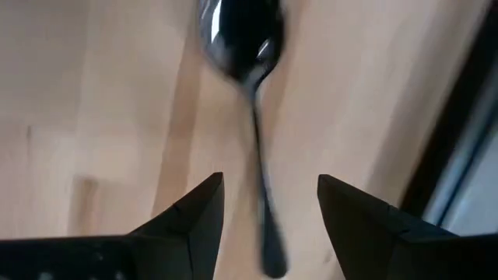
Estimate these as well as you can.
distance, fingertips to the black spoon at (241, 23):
7.1cm
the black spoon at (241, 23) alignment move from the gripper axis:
1.6cm left / 6.5cm up
